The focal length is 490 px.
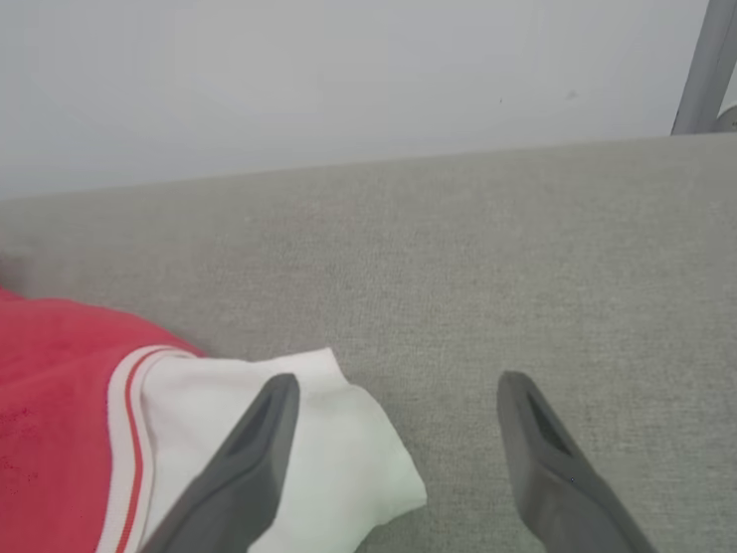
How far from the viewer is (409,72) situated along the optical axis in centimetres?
45.5

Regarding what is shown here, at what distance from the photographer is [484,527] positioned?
0.567ft

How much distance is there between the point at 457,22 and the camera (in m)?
0.422

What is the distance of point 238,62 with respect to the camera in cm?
45.8

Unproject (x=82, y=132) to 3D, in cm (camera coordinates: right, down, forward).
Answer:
(-29.3, -14.7, 52.0)

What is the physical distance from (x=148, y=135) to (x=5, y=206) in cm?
15.3

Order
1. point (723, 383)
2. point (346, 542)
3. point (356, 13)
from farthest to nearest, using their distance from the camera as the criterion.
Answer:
point (356, 13), point (723, 383), point (346, 542)

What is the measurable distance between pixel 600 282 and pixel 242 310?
0.183 metres

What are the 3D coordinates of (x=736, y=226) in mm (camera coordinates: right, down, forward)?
(192, -26, 249)

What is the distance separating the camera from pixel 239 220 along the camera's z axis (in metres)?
0.326

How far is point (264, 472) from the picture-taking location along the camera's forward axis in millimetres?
82

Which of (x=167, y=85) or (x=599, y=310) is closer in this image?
(x=599, y=310)

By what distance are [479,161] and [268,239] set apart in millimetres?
147

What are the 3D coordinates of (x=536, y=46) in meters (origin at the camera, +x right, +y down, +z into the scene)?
(0.146, -0.200, 0.431)

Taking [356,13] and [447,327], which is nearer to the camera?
[447,327]

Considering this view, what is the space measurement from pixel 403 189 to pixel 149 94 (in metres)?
0.308

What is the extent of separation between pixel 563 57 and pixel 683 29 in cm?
9.9

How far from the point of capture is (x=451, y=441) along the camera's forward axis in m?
0.195

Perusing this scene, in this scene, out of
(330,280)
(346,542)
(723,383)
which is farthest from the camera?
(330,280)

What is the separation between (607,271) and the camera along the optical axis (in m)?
0.240

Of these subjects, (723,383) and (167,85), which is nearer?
(723,383)

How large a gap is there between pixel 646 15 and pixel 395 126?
23.3 centimetres

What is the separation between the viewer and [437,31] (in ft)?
1.407
